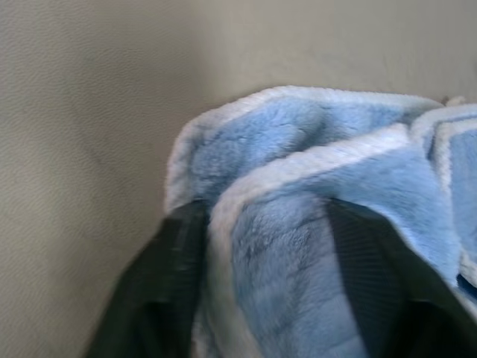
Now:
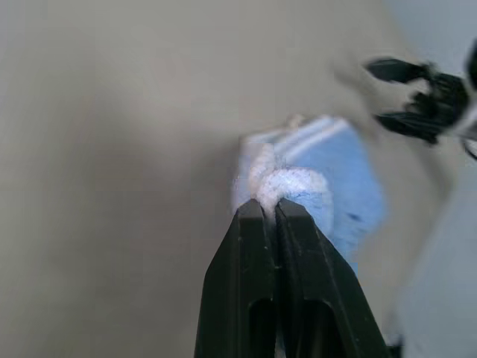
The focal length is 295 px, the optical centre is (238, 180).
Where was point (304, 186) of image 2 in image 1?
moved
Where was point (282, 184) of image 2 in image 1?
moved
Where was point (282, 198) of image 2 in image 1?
moved
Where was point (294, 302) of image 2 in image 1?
on the gripper
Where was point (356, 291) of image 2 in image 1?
on the gripper
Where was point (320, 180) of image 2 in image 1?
moved
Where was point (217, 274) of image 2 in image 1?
on the gripper
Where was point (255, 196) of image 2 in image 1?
moved
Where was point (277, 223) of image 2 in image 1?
on the gripper
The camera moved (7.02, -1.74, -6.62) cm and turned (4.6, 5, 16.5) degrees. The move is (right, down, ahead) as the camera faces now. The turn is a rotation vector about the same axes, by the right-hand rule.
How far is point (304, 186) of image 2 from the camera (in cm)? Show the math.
Same point in image 1: it moved, so can't triangulate
Estimated depth ≈ 9.7 cm
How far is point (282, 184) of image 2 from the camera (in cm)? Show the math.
Same point in image 1: it moved, so can't triangulate
Estimated depth ≈ 9.4 cm
